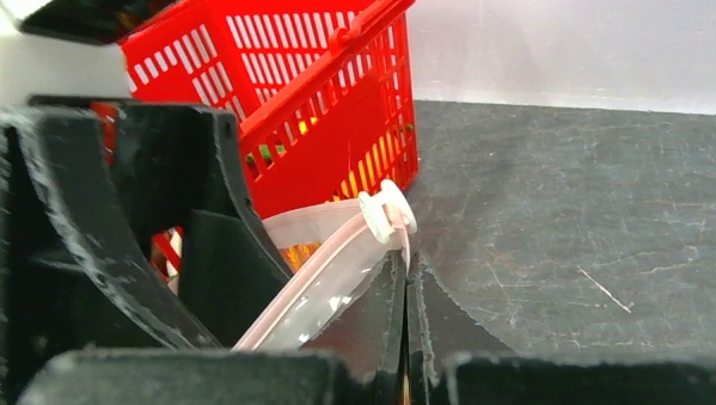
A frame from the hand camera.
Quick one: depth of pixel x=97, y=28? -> Pixel x=97, y=28 sits about 17.4 centimeters away.
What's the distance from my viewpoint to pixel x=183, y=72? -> Roughly 67.1 centimeters from the viewpoint.
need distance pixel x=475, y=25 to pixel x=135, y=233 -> They're about 64.2 centimeters apart.
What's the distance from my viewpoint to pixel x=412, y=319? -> I'd say 9.3 centimeters.
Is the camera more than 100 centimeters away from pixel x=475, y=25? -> no
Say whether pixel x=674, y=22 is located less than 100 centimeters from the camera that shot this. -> yes
